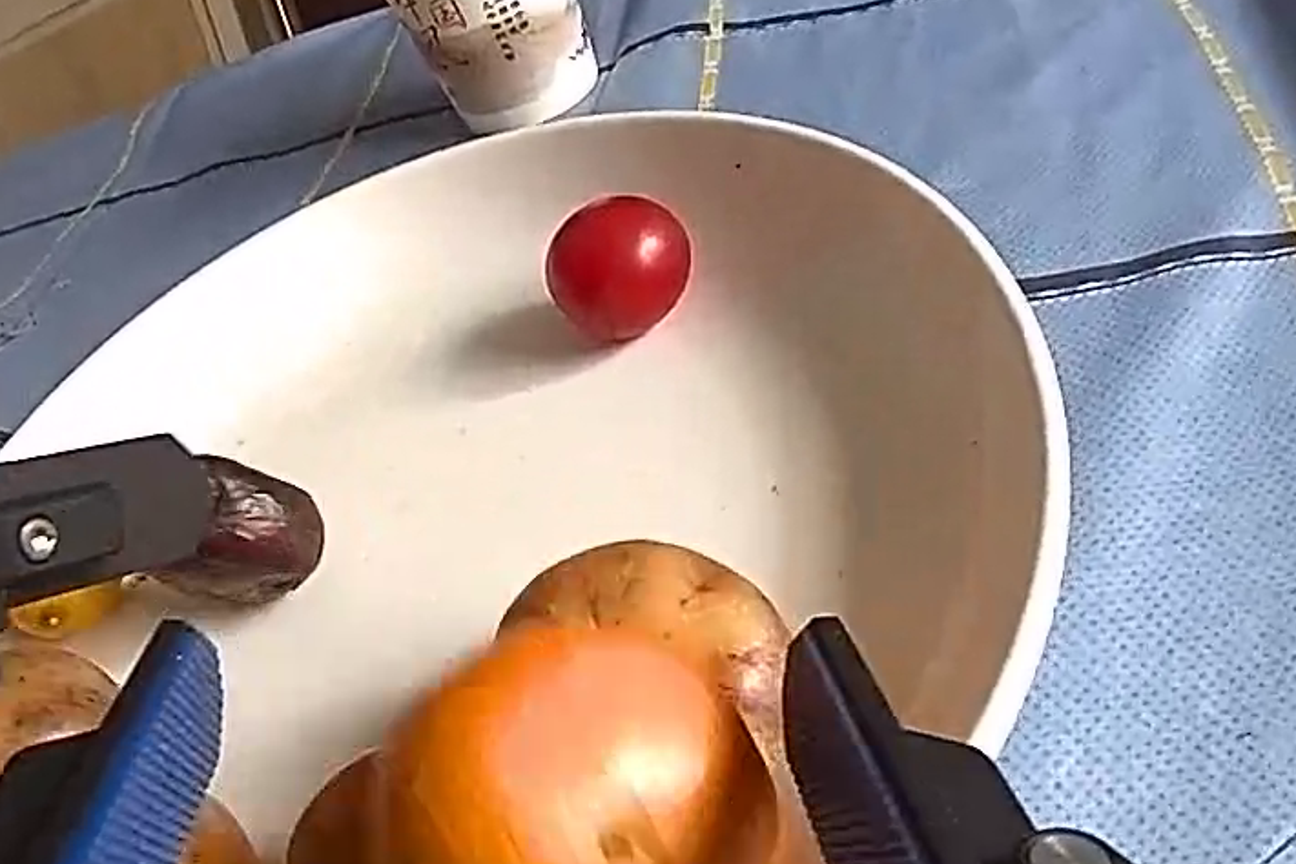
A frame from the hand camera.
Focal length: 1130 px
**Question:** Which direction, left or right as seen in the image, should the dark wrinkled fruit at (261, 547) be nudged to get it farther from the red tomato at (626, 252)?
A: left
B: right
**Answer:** A

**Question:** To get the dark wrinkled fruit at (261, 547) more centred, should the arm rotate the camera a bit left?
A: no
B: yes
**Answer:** B

